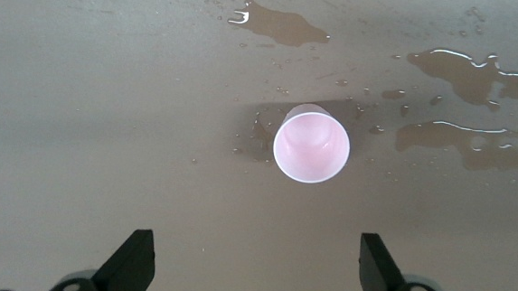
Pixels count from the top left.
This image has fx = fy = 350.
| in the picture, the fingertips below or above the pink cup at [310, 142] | below |
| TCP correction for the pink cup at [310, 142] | 47 mm to the right, then 11 mm up |
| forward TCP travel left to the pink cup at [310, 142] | 268 mm |
